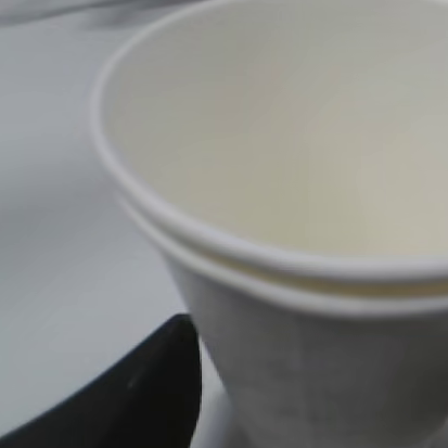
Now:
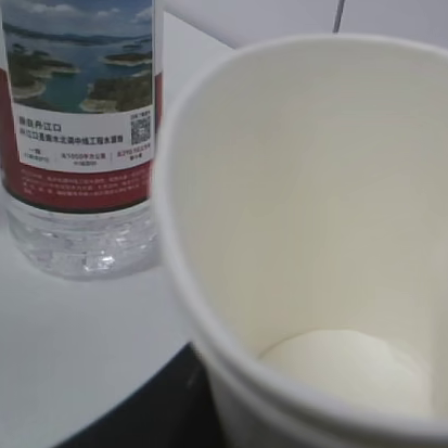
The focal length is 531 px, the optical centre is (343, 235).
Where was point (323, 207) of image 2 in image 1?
out of view
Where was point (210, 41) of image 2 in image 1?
out of view
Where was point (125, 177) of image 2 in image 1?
out of view
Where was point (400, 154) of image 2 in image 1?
out of view
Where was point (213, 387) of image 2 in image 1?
on the gripper
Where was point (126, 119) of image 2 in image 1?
out of view
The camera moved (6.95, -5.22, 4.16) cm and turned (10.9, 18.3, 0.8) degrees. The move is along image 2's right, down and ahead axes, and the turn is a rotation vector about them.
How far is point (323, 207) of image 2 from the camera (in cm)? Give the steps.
In image 1: out of view, so can't triangulate
Estimated depth ≈ 11.7 cm
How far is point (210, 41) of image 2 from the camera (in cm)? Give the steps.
In image 1: out of view, so can't triangulate
Estimated depth ≈ 55.3 cm
